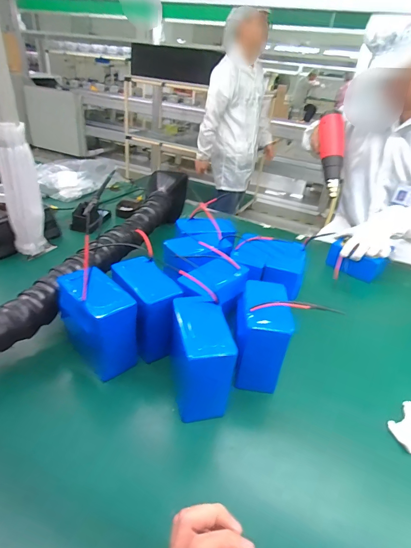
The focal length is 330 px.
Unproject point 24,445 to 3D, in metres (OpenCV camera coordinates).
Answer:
(-0.264, 0.251, 0.481)

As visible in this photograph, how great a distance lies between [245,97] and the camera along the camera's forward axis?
178.8cm

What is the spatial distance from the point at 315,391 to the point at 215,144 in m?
1.606

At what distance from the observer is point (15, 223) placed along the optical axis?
2.561ft

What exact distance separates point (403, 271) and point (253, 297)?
2.272 feet

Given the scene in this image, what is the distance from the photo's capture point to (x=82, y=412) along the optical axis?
1.781ft

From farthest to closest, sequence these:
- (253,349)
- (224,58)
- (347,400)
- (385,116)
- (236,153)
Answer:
(236,153) → (224,58) → (385,116) → (347,400) → (253,349)

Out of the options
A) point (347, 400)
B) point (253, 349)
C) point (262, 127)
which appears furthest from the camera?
point (262, 127)

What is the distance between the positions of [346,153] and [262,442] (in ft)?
3.371

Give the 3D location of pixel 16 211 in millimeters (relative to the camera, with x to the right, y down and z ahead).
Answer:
(-439, -146, 767)

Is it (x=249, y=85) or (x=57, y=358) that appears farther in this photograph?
(x=249, y=85)

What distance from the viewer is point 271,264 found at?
68.2cm

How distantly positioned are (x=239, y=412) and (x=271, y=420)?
0.054 m

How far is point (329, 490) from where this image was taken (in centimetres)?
46.7

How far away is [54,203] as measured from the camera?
1.110 metres

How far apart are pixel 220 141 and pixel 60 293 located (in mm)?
1547

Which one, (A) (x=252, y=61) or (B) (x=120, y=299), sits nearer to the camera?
(B) (x=120, y=299)

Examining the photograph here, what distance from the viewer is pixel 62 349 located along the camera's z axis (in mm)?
617

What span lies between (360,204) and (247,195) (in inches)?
69.28

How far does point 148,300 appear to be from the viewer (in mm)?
545

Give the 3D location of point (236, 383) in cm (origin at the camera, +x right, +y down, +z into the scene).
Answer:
(5.3, 18.9, 57.1)

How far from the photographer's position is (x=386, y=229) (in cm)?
92.2

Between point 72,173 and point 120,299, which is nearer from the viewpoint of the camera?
point 120,299
